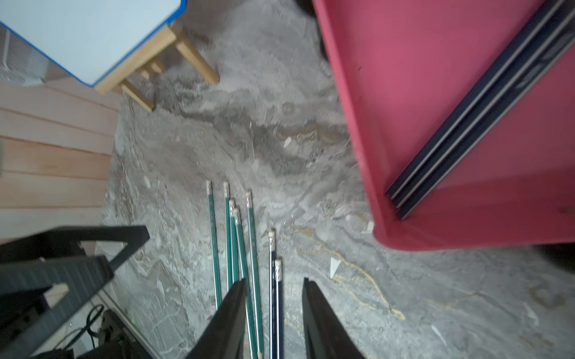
**What's the range from the camera to the spot at pixel (386, 21) in inches?**
5.4 inches

**Find the difference in distance from the camera, the spot at pixel (278, 108) versus the spot at pixel (375, 36). I need it in inches.**
4.5 inches

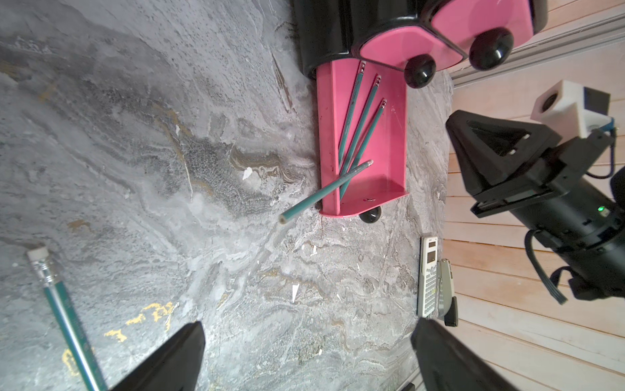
**What's the range from the camera to the spot at pixel (241, 141) in inches?**
7.8 inches

**Find the difference in distance from the camera, the spot at pixel (175, 61) versus the spot at pixel (435, 355). I need it in inches.**
3.4 inches

